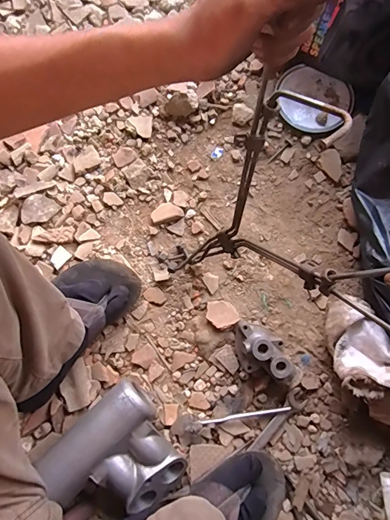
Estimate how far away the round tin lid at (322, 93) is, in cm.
67.7
